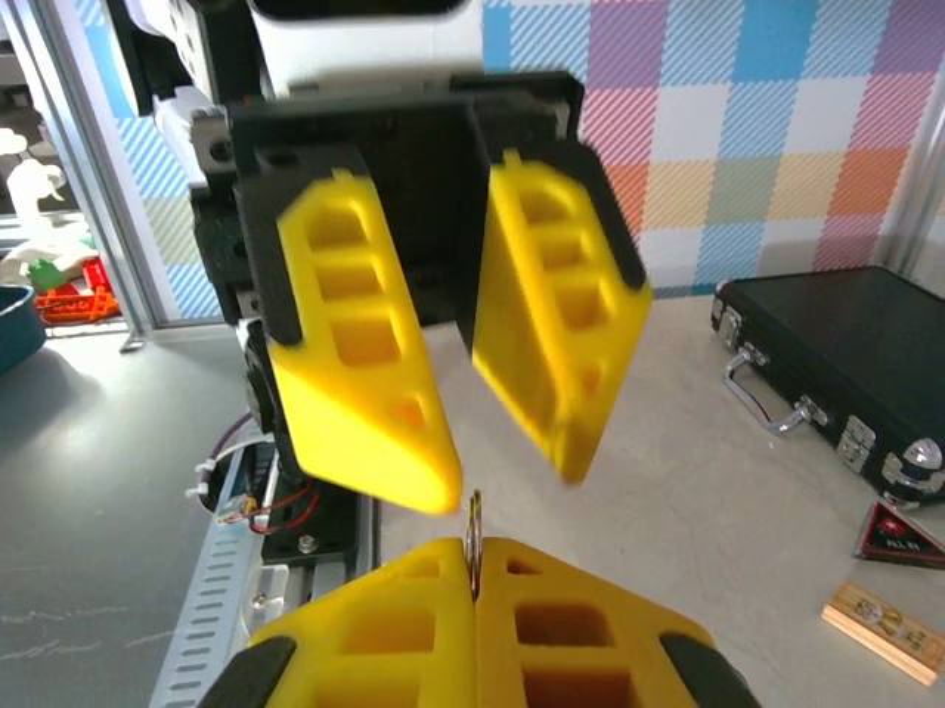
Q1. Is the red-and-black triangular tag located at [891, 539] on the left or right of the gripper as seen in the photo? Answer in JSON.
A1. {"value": "right"}

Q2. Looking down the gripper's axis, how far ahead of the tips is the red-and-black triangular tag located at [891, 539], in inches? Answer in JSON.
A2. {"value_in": 9.6}

